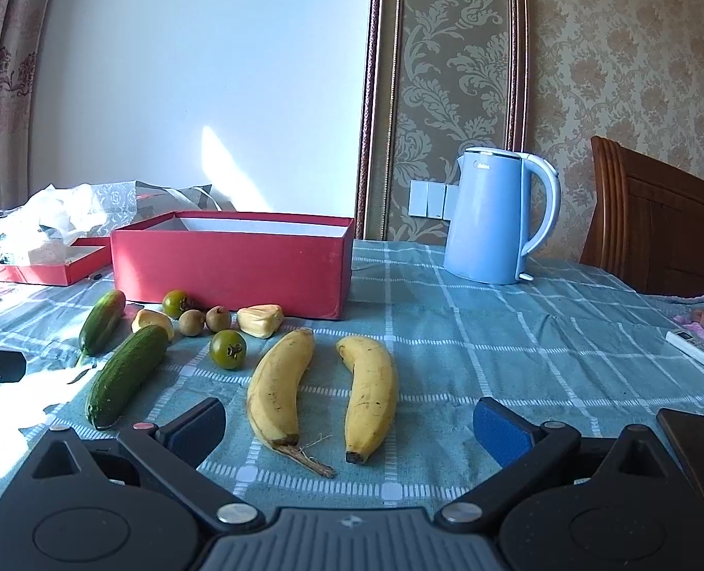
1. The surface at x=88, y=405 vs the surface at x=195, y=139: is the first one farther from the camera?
nope
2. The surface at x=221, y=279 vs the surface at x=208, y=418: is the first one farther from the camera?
yep
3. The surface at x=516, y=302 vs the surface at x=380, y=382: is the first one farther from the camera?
yep
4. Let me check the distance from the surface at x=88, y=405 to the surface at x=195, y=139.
96.5 cm
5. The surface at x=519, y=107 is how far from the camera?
83.6 cm
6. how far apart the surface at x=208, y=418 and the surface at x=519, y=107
99.8 cm
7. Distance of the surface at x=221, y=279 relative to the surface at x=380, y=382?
24.5 cm
